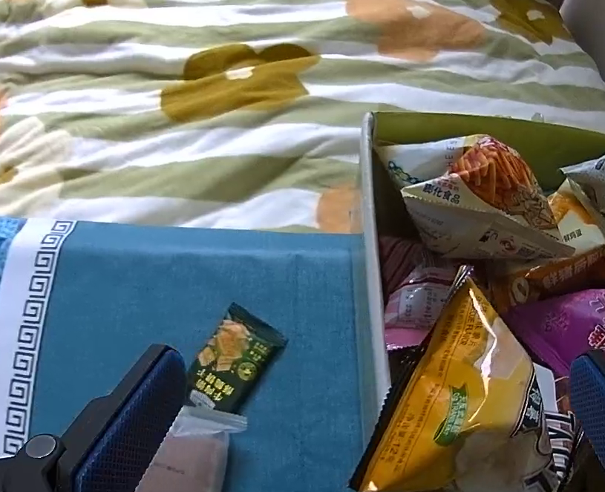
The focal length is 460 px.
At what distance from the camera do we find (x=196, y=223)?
58.4 centimetres

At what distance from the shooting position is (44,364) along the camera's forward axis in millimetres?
319

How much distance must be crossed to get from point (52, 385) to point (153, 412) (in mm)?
280

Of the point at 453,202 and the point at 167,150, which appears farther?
the point at 167,150

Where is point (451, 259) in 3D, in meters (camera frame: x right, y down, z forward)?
(0.095, 0.009, 0.282)

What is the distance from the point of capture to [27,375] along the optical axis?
0.314m

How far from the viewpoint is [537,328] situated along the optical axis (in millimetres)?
243

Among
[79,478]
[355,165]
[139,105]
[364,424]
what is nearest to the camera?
[79,478]

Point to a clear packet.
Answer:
[178, 480]

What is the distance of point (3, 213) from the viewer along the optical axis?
1.967 feet

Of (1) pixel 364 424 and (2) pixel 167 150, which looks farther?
(2) pixel 167 150

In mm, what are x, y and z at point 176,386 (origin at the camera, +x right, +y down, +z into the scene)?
(-33, 35, 109)

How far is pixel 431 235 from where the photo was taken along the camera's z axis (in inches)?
10.19

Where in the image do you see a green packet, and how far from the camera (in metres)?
(230, 362), 0.323 metres

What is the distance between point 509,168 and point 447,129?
7.7cm

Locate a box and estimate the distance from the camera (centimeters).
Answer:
[372,241], 24.0 centimeters

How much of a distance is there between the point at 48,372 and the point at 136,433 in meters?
0.290

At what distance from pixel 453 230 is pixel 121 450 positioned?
21.2 centimetres

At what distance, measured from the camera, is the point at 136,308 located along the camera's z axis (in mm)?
350

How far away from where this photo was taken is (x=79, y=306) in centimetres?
34.8
